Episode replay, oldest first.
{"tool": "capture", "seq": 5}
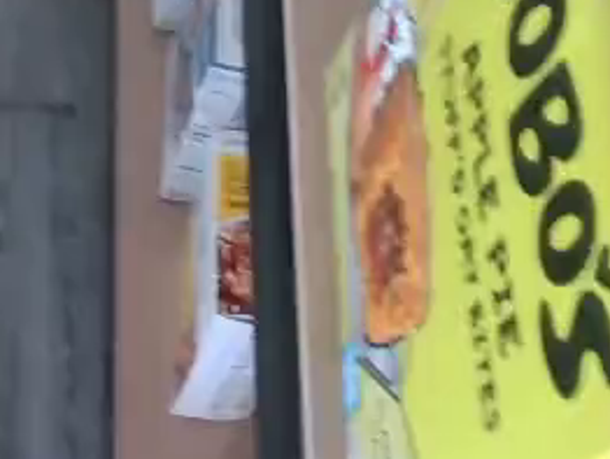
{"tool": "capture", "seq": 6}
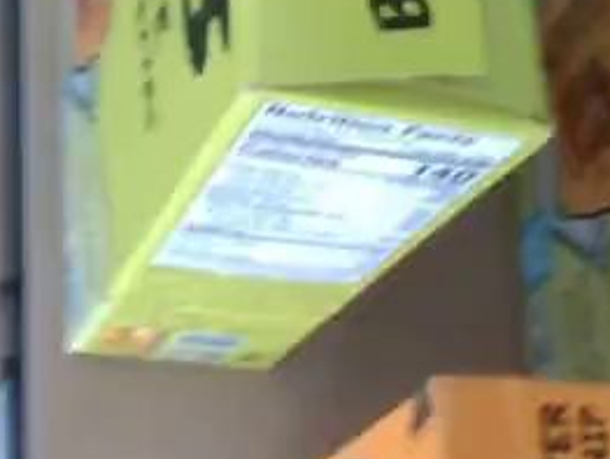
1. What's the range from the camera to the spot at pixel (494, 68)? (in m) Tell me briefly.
Looks like 0.204 m.
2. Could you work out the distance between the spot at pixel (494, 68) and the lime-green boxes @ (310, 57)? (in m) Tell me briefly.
That's roughly 0.028 m.
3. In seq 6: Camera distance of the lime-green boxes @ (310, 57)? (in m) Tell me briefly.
Roughly 0.196 m from the viewpoint.
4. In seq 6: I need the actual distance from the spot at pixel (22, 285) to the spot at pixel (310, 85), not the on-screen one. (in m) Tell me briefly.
Somewhere around 0.167 m.
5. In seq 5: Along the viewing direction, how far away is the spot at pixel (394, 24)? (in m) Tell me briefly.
I'd estimate 0.336 m.
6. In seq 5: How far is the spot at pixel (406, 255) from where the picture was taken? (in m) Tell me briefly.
I'd estimate 0.309 m.
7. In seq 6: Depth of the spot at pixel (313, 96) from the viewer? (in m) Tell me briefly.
Estimated at 0.197 m.
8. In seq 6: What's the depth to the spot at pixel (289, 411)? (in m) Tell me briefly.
Close to 0.334 m.
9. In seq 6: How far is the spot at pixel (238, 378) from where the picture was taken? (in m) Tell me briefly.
About 0.334 m.
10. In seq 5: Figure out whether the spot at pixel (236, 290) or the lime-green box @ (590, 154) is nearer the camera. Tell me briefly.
The closer one is the lime-green box @ (590, 154).
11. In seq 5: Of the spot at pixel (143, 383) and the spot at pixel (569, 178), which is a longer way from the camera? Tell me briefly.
The spot at pixel (143, 383) is further away.
